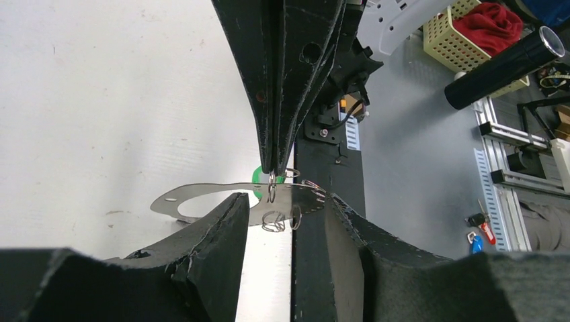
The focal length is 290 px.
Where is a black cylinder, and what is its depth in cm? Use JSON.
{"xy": [539, 48], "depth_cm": 53.7}
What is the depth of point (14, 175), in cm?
31.7
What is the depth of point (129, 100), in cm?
39.5
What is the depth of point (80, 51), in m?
0.390
